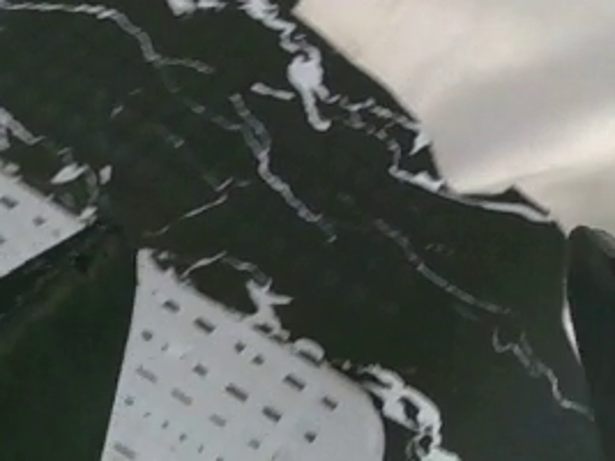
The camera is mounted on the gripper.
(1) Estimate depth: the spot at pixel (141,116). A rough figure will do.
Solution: Approx. 26cm.
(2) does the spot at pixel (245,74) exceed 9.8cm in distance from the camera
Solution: Yes.
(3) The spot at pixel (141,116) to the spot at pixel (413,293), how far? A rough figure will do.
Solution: Approx. 9cm.
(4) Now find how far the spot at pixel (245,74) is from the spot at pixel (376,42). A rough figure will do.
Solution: Approx. 4cm.
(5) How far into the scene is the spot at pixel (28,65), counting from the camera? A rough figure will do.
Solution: Approx. 28cm.
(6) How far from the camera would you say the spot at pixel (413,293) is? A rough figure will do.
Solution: Approx. 25cm.
